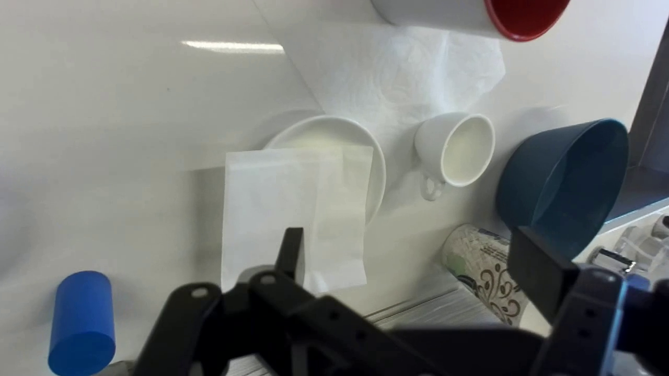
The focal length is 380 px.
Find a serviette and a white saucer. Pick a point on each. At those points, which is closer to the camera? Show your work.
Serviette: at (271, 198), depth ≈ 28.3 cm
White saucer: at (378, 173), depth ≈ 31.8 cm
Compare the depths: 28.3 < 31.8
Answer: serviette
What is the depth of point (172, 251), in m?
0.267
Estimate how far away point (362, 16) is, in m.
0.275
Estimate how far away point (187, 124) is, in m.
0.241
